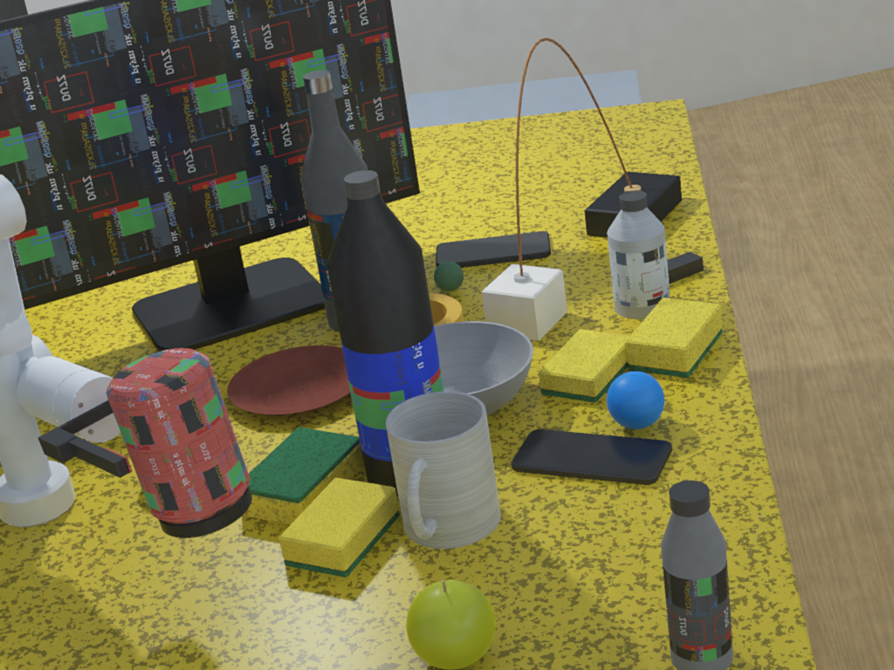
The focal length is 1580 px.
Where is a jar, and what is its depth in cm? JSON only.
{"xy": [181, 441], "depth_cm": 126.1}
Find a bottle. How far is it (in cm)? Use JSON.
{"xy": [696, 582], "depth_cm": 117.8}
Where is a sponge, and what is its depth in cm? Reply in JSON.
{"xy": [300, 473], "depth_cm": 150.3}
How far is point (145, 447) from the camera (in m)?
1.265
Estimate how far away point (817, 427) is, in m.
2.793
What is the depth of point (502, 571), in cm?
137.6
